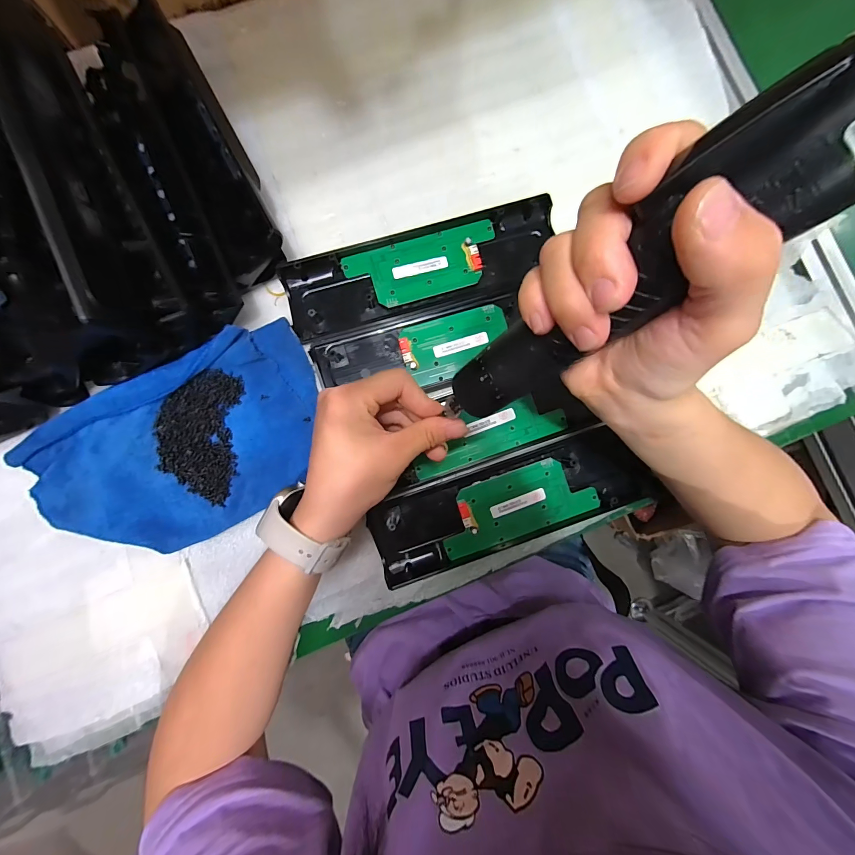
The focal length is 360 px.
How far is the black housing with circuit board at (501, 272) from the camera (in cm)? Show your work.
Endpoints: (288, 303), (553, 231)
Physical size ~ 24.5 cm
Size in pixels = sqrt((553 - 288)**2 + (303 - 231)**2) = 275 px
Depth = focal length * physical size / size in pixels = 360 * 24.5 / 275 = 32.1 cm
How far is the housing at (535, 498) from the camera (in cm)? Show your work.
Endpoints: (374, 541), (634, 454)
Physical size ~ 23.9 cm
Size in pixels = sqrt((634 - 374)**2 + (541 - 454)**2) = 274 px
Depth = focal length * physical size / size in pixels = 360 * 23.9 / 274 = 31.4 cm
